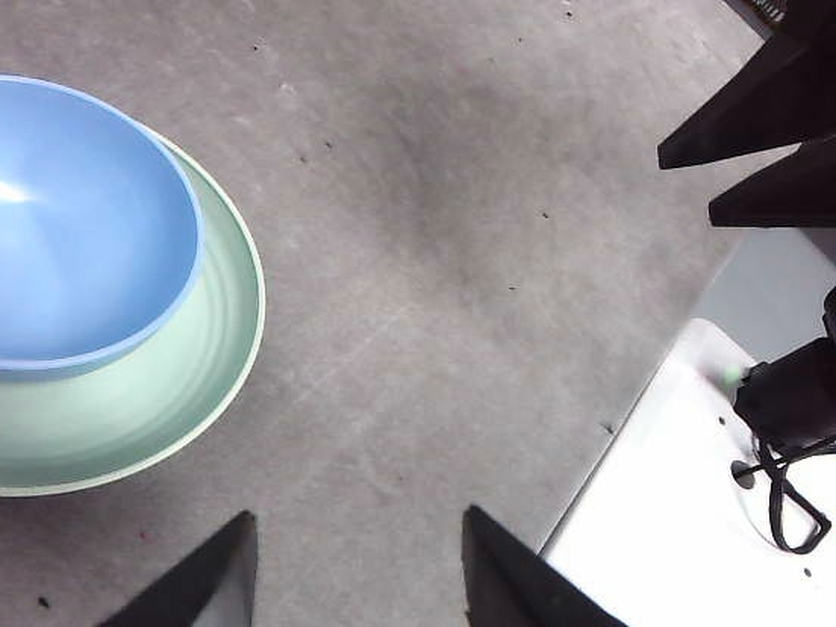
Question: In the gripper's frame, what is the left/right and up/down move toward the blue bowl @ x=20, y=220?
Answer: It needs 5.8 inches left and 1.0 inches up.

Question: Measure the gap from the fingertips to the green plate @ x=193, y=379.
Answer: My estimate: 7.6 inches.

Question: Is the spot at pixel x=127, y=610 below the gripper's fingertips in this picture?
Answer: Yes.

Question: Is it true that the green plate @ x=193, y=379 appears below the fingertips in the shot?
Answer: No.

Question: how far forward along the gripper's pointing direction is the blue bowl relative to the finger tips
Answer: About 7.6 inches, forward only.

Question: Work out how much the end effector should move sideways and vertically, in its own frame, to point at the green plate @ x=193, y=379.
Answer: Shift 3.0 inches left and 1.6 inches down.

